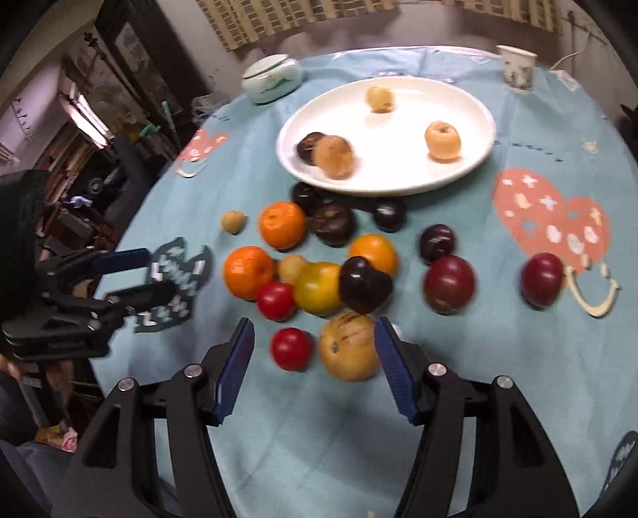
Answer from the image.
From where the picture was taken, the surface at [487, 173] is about 19.0 centimetres away.
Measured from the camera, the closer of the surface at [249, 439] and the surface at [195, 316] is the surface at [249, 439].
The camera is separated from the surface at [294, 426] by 15.1 centimetres.
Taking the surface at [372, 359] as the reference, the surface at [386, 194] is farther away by 5.3 centimetres.
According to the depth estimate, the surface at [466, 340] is 14.2 centimetres from the camera.
